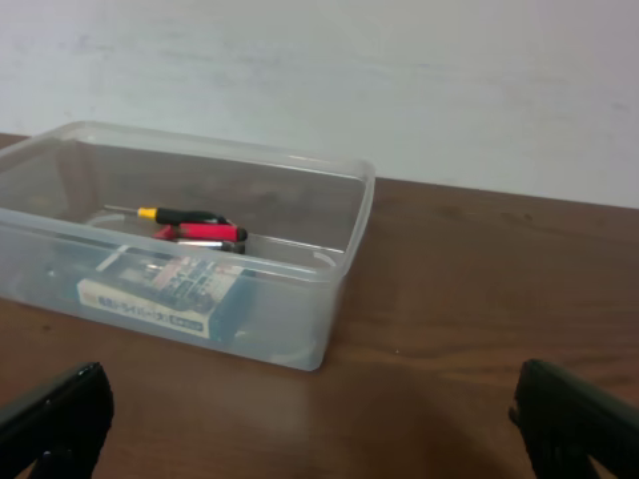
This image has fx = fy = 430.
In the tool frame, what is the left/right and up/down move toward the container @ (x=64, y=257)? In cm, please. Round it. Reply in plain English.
You'd move 17 cm to the left and 7 cm down.
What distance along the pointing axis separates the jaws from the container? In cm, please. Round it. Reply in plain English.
19 cm along the approach axis.
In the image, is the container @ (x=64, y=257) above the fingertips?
Yes.
